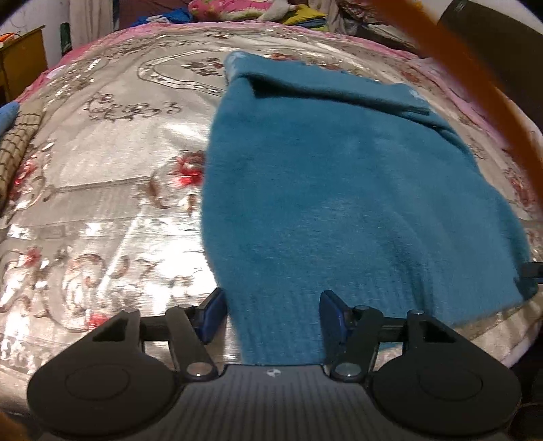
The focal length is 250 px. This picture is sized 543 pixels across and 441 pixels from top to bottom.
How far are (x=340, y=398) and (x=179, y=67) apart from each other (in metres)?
0.513

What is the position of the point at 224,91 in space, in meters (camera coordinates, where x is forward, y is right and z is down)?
(0.318, -0.071, -0.208)

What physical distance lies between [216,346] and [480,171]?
44.6 centimetres

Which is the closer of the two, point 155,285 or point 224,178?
point 155,285

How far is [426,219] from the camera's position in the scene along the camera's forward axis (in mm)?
213

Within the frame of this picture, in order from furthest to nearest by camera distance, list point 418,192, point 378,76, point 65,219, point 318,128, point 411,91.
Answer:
point 378,76
point 411,91
point 318,128
point 418,192
point 65,219

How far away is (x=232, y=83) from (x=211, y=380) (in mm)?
313

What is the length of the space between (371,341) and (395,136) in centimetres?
30.8

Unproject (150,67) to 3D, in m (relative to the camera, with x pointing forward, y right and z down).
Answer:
(0.363, -0.236, -0.322)

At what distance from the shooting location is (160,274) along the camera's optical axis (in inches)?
6.32

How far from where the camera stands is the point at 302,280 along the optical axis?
0.162 metres

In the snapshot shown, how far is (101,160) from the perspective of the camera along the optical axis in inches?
8.27

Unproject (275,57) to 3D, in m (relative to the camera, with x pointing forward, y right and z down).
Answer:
(0.480, 0.005, -0.412)

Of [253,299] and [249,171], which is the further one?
[249,171]

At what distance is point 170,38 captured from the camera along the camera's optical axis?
1.730ft

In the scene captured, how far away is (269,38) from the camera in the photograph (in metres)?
0.597

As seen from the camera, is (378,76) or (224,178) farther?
(378,76)

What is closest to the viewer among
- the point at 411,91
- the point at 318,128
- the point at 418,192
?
the point at 418,192

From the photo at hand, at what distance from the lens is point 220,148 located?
0.217m

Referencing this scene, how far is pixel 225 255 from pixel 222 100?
0.630 ft

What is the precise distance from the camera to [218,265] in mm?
155

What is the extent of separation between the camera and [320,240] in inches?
7.01

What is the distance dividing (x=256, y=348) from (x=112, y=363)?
0.300 ft
